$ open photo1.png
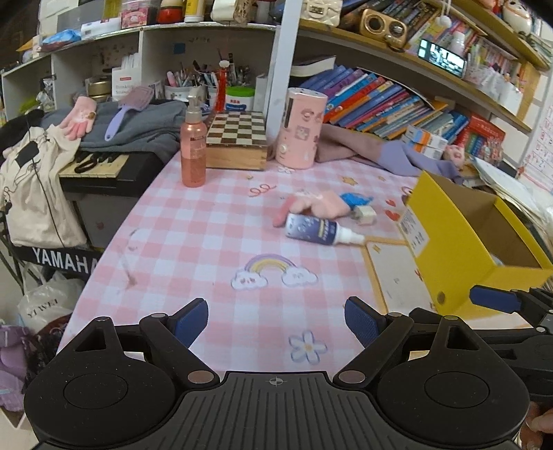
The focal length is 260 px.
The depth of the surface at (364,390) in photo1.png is 0.054 m.
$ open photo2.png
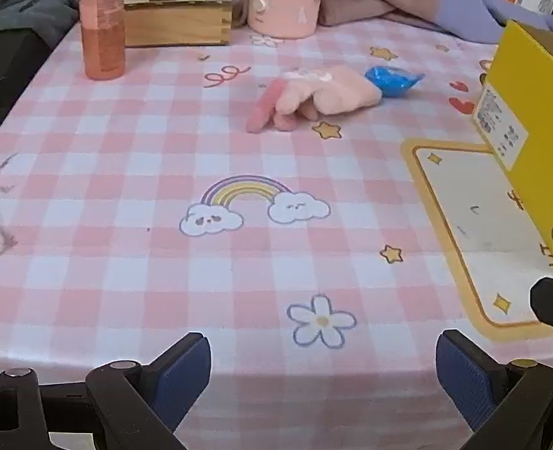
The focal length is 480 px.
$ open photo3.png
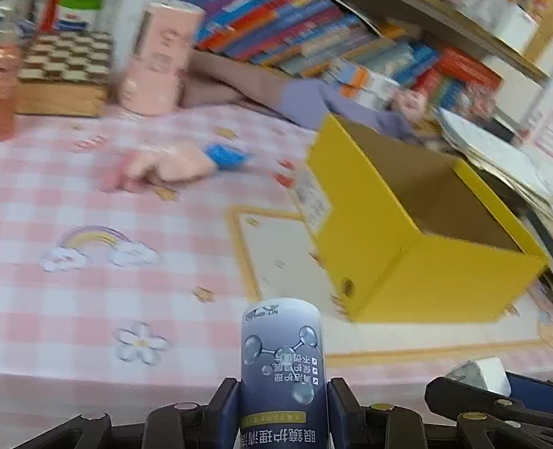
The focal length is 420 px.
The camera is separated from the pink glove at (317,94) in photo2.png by 0.386 m.
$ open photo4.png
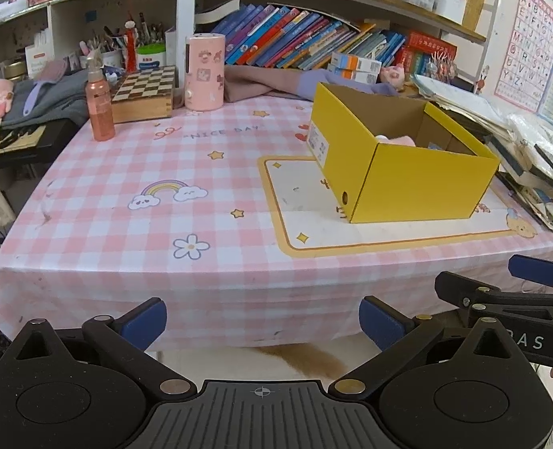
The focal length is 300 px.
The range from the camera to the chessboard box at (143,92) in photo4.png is 0.531 m.
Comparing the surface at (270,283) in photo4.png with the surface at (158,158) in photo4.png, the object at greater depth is the surface at (158,158) in photo4.png.
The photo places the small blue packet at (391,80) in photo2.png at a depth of 0.443 m.
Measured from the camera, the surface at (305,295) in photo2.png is 0.288 m away.
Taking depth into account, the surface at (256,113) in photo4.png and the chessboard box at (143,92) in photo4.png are 0.246 m apart.
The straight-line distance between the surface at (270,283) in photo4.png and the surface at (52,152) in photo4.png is 0.482 m.
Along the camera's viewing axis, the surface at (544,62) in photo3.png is 0.883 m out.
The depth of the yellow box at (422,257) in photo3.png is 0.347 m.
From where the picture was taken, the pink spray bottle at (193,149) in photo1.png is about 0.373 m away.
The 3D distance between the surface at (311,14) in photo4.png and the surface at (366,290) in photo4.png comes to 0.741 m.
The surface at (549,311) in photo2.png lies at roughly 0.160 m from the camera.
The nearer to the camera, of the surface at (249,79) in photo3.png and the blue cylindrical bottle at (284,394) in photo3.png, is the blue cylindrical bottle at (284,394) in photo3.png.
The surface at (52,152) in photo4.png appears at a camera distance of 0.440 m.
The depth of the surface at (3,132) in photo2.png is 0.366 m.
